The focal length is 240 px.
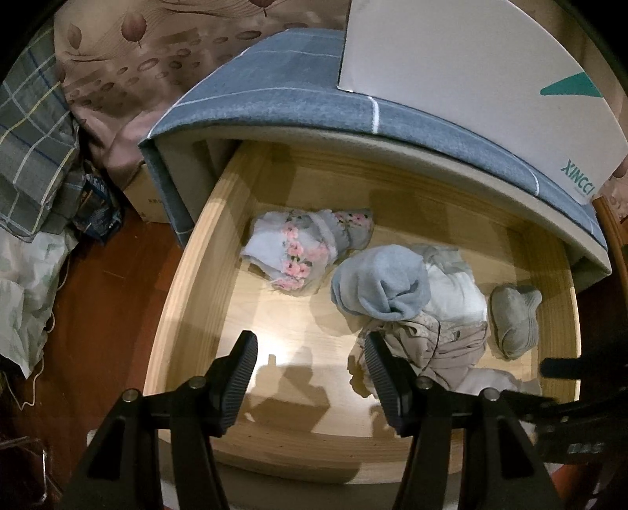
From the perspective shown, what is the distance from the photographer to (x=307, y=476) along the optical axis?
0.325 ft

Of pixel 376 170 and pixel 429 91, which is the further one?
pixel 376 170

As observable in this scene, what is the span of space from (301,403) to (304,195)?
218mm

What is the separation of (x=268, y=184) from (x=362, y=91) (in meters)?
0.167

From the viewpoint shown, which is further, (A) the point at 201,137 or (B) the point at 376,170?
(B) the point at 376,170

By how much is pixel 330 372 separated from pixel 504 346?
207 millimetres

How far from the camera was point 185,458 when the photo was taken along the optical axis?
4.0cm

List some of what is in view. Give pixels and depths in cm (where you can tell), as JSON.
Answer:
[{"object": "wooden drawer", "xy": [184, 298], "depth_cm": 13.7}, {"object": "white box", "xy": [471, 70]}, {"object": "plaid cloth", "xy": [27, 157]}, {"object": "blue checked cloth", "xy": [274, 90], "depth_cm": 11.1}]

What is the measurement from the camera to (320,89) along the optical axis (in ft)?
0.388

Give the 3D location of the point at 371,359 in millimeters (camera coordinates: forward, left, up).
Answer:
(103, -28, -41)

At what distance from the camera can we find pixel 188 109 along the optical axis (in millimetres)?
110

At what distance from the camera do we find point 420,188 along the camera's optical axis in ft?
0.929

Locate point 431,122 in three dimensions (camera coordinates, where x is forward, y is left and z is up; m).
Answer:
(0.111, -0.072, 0.088)

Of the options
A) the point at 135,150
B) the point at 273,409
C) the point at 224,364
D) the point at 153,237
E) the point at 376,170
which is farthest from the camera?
the point at 153,237

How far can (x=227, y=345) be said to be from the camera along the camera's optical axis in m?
0.199

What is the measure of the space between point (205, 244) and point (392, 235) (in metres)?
0.196

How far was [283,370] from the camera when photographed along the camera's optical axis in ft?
0.640

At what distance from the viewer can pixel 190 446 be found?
0.045 metres
